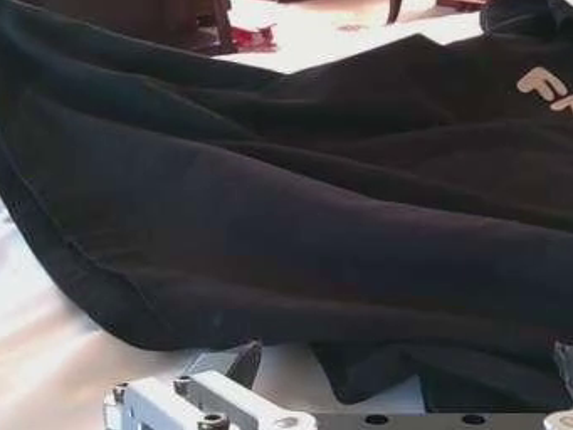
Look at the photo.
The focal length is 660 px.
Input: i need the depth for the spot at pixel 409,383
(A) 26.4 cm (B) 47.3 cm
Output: A
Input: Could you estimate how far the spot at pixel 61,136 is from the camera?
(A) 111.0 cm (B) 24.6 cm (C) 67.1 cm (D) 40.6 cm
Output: D
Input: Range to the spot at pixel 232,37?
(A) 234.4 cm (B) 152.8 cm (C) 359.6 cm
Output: C
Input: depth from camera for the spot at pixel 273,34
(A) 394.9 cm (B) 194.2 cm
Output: A
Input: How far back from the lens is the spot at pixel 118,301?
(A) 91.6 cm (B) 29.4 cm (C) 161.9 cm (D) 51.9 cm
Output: B
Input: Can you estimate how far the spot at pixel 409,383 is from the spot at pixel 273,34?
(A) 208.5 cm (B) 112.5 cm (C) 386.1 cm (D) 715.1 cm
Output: C
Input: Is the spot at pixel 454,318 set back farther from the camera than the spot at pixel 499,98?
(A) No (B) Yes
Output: A
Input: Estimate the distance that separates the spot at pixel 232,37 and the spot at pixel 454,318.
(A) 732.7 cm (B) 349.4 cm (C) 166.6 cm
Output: B
